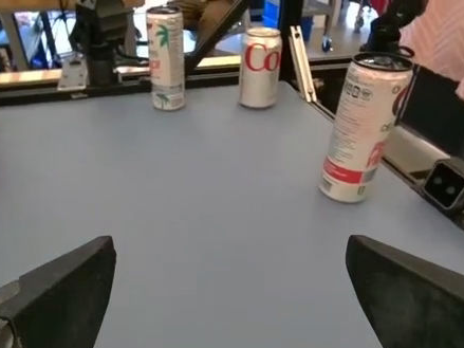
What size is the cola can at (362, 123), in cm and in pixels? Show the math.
Actual span: about 17.1 cm
Edges: (337, 200), (386, 54)
Span in the image = sqrt((386 - 337)^2 + (200 - 54)^2) = 154 px
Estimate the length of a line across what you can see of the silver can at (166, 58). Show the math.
Actual span: about 5.8 cm
Edges: (149, 59), (183, 58)
Span in the image = sqrt((183 - 149)^2 + (59 - 58)^2) = 34 px
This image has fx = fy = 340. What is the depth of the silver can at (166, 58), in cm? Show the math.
Distance from the camera = focal length * actual span / span in the image = 340 * 5.8 / 34 = 58.0 cm
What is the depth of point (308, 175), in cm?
48.1
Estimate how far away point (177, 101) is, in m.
0.64
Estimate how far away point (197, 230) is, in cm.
39.0
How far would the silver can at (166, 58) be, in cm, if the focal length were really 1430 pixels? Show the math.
Distance from the camera = focal length * actual span / span in the image = 1430 * 5.8 / 34 = 243.9 cm
